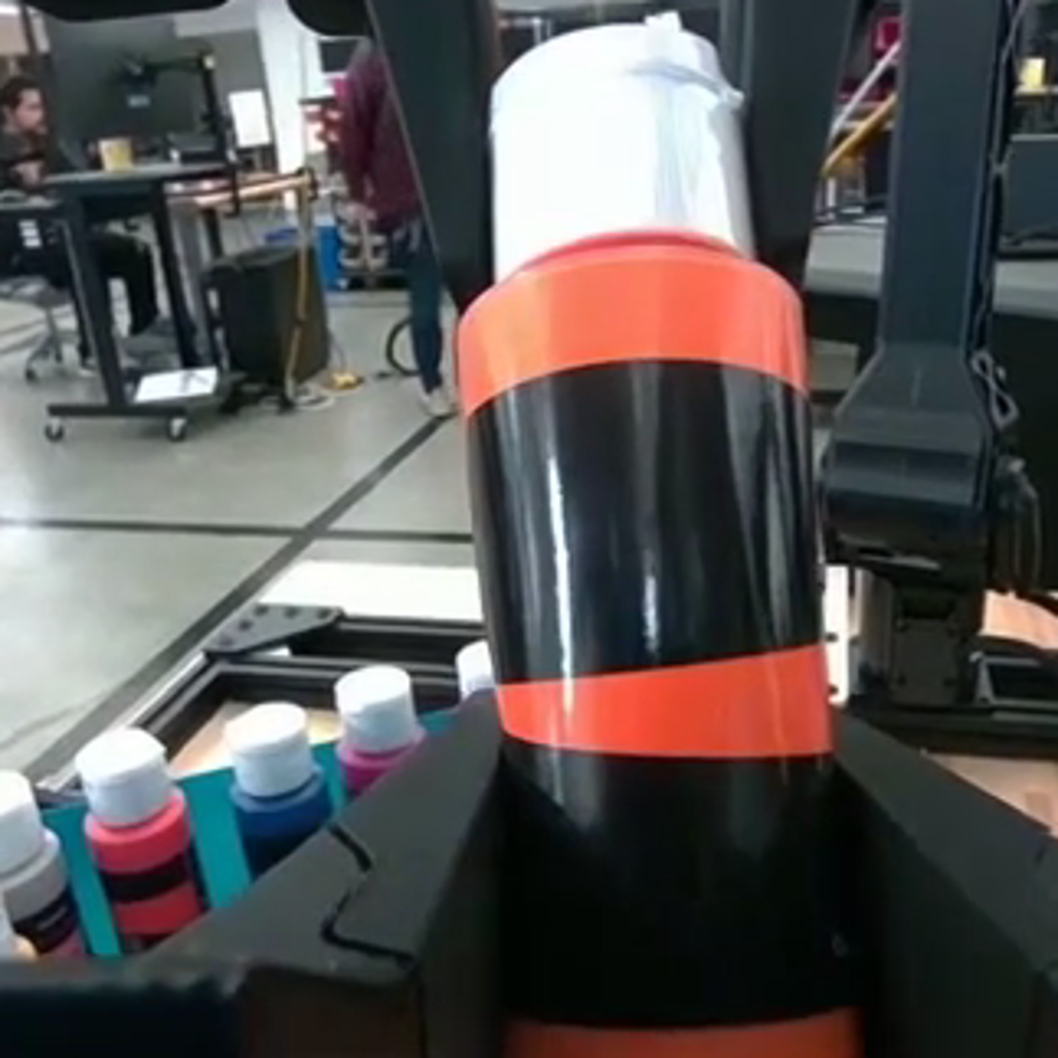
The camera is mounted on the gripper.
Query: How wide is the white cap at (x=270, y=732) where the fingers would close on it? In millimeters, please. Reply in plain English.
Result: That'd be about 27 millimetres.
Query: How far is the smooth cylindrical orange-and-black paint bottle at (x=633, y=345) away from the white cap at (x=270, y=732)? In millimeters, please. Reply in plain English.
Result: Close to 304 millimetres.
